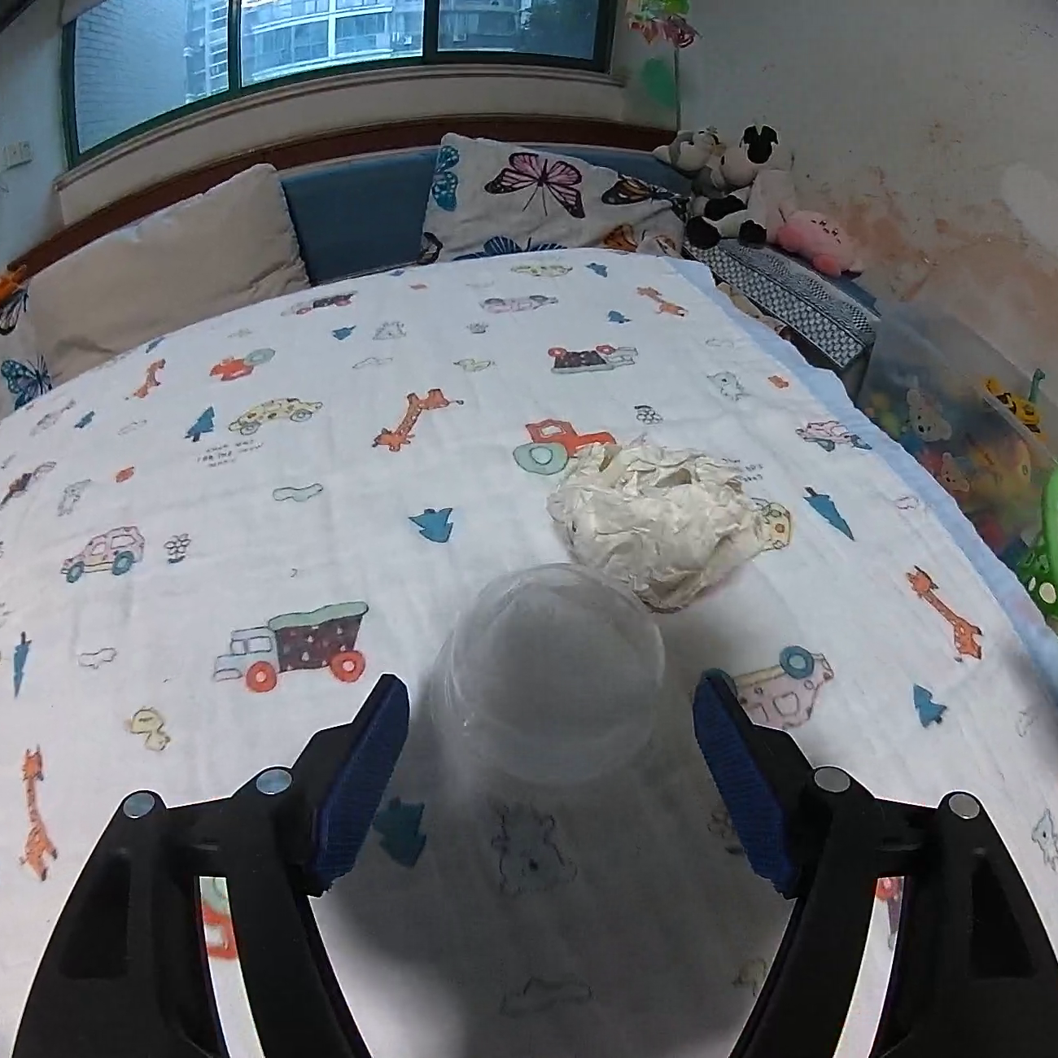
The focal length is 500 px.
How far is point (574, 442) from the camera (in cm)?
21.4
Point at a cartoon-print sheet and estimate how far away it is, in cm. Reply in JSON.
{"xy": [255, 516], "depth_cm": 17.7}
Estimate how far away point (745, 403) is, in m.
0.248
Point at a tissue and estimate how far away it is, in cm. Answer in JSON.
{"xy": [658, 519], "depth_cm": 12.8}
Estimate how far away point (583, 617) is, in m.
0.146
